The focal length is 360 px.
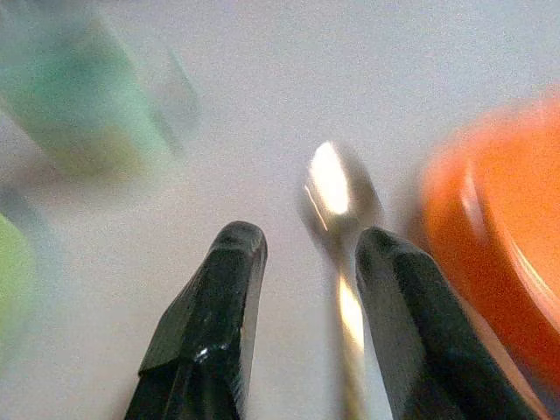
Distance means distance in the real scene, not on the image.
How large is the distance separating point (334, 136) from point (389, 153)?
1.55 inches

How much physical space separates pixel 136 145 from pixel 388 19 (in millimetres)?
272

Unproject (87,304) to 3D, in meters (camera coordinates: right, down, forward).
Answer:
(-0.101, 0.049, 0.182)

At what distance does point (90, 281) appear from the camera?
0.191 metres

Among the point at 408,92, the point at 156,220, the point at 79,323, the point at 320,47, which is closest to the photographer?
the point at 79,323

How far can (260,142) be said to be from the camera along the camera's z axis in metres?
0.248

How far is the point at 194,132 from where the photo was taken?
0.264 metres

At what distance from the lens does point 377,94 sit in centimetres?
26.9

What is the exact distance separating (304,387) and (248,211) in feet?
0.331

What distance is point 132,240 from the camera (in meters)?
0.207

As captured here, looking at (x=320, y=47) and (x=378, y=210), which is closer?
(x=378, y=210)

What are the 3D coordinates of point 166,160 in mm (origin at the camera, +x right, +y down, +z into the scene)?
(-78, -32, 236)

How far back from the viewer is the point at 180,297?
2.73 inches

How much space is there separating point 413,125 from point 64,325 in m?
0.237

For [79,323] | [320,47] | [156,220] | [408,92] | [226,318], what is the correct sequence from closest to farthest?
[226,318]
[79,323]
[156,220]
[408,92]
[320,47]

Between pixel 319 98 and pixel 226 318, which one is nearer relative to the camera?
pixel 226 318

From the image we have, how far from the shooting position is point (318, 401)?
0.143 m

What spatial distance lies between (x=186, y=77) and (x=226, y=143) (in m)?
0.104

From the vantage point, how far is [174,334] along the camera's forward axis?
0.061 m

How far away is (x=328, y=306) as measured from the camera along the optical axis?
0.548ft

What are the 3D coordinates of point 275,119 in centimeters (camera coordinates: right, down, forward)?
(-0.6, -6.6, 26.2)

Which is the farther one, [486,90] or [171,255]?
[486,90]

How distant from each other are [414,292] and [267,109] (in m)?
0.227
